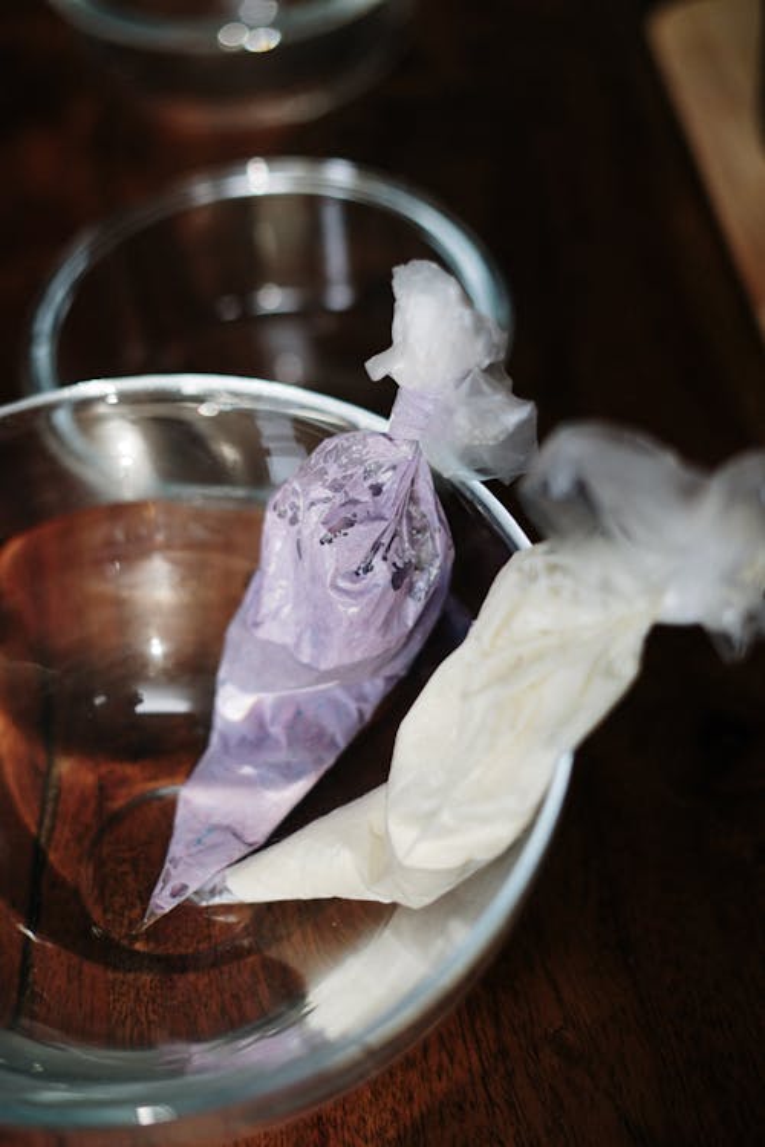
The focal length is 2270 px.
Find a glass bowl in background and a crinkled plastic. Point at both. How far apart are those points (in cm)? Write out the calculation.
Glass bowl in background: at (251, 279), depth ~ 91.9 cm
Crinkled plastic: at (331, 598), depth ~ 67.9 cm
Gap across the image ~ 13.2 cm
Depth gap = 91.9 - 67.9 = 24.0 cm
Distance = sqrt(gap across the image**2 + depth gap**2) = sqrt(13.2**2 + 24.0**2) = 27.4 cm
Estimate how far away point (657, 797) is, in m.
0.74
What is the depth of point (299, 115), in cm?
97.0
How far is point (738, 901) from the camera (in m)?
0.72
